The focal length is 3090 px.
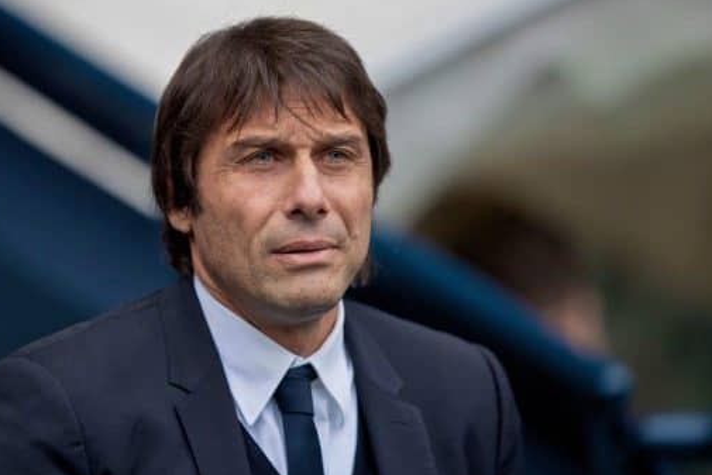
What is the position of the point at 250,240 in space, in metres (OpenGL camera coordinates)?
(-0.17, 0.00, -5.09)

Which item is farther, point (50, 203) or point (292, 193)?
point (50, 203)

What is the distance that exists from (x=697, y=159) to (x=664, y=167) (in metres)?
0.15

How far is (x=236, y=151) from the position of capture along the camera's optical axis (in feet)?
16.7

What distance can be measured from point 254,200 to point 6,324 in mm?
2635

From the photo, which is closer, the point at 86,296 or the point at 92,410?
the point at 92,410

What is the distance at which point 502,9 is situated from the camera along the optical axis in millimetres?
14101

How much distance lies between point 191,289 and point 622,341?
837 cm

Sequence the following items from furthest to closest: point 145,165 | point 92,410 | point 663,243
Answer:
point 663,243, point 145,165, point 92,410

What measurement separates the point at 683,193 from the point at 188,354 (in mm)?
8555

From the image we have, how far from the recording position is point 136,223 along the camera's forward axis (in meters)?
7.25

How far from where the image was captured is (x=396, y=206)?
13415 mm

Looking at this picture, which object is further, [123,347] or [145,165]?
[145,165]

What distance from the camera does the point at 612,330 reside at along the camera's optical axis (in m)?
13.6

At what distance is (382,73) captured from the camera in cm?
1495

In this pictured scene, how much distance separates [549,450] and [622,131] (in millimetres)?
6896

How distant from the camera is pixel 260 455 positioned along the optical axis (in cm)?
510

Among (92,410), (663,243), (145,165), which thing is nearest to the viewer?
(92,410)

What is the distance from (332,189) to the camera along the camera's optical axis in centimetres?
512

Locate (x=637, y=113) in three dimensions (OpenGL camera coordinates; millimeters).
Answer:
(1230, 541, -13486)

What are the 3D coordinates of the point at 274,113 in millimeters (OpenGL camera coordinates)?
(-134, 203, -5050)

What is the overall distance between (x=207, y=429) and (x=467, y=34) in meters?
9.10

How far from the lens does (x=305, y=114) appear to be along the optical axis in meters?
5.08
